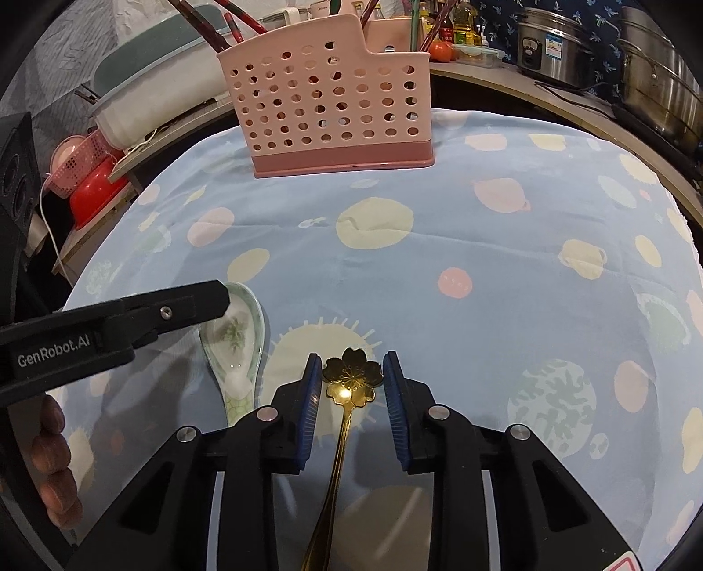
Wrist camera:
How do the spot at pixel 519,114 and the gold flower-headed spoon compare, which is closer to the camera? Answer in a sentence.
From the camera's viewpoint, the closer of the spot at pixel 519,114 and the gold flower-headed spoon is the gold flower-headed spoon.

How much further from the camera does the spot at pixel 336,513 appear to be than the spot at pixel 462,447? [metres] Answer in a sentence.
The spot at pixel 336,513 is farther from the camera than the spot at pixel 462,447 by 0.029 m.

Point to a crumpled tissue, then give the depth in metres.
The camera can't see the crumpled tissue from here.

